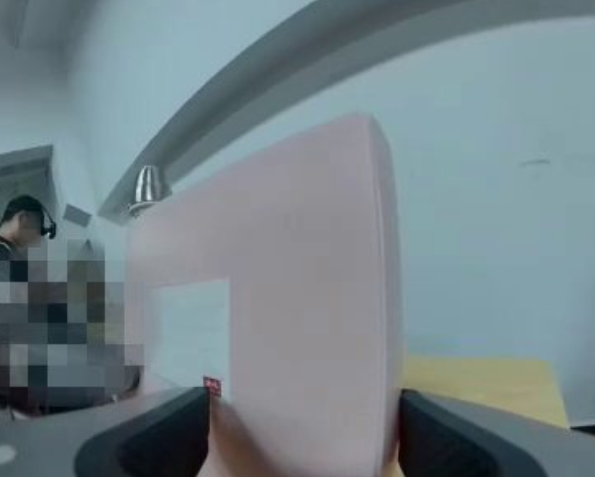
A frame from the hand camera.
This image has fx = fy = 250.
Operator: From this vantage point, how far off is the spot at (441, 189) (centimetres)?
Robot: 58.9
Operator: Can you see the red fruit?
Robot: No.
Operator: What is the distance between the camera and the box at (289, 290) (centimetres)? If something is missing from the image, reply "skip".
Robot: 7.6
